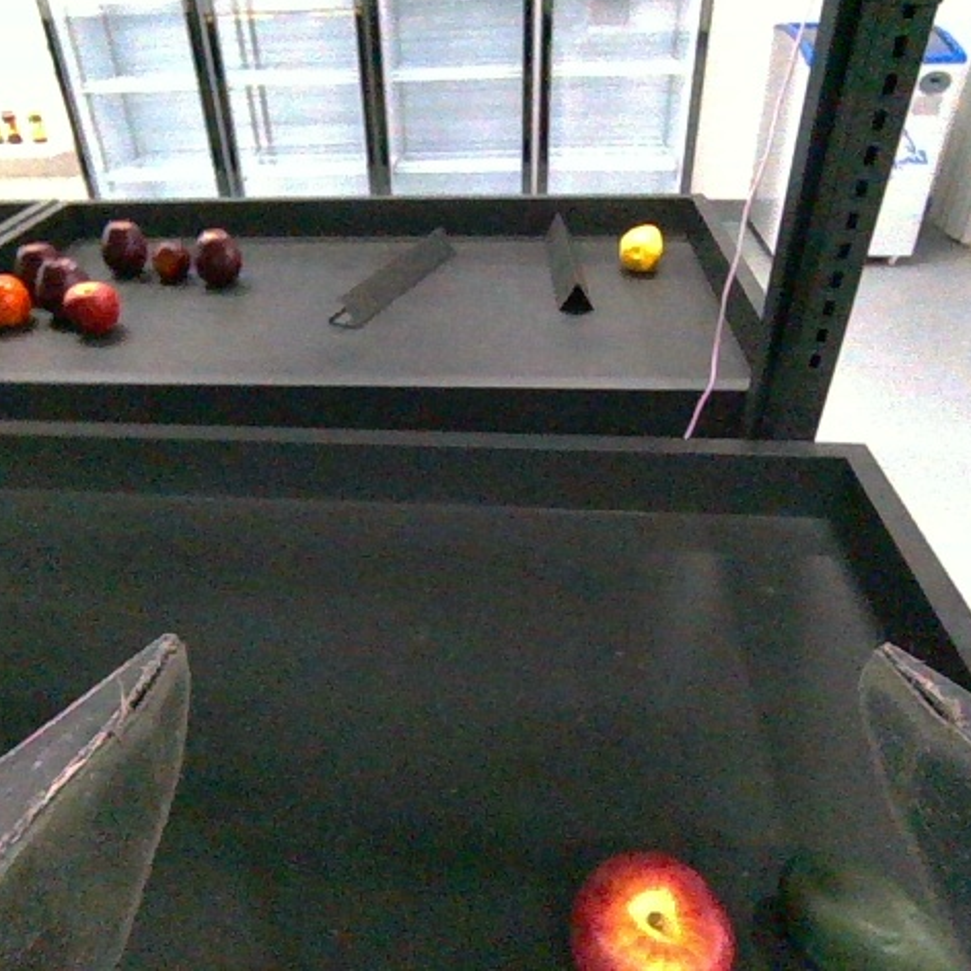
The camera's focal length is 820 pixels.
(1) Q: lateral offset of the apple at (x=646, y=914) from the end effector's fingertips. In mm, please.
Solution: 86 right
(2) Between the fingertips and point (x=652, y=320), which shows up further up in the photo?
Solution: point (x=652, y=320)
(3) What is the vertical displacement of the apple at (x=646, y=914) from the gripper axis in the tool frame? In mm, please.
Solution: 318 down
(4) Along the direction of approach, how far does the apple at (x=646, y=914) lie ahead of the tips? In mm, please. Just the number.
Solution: 169
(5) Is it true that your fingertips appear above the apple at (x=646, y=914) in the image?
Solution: yes
